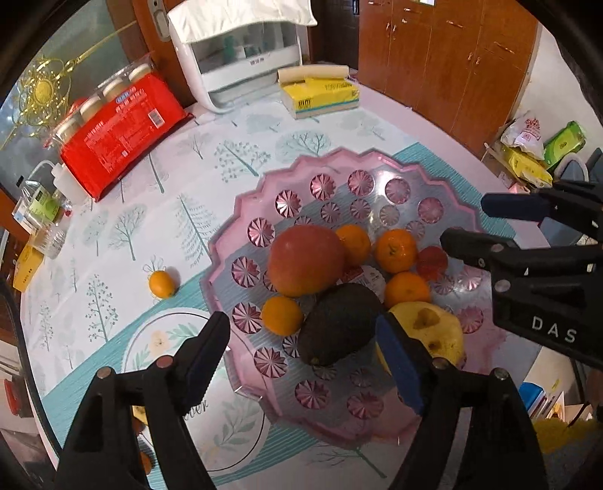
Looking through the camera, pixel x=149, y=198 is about 0.330m away.
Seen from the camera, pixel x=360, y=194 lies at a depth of 0.246m.
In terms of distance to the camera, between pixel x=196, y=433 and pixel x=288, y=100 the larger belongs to pixel x=288, y=100.
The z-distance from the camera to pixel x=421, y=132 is 0.347m.
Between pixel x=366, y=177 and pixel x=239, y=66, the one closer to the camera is pixel x=366, y=177.
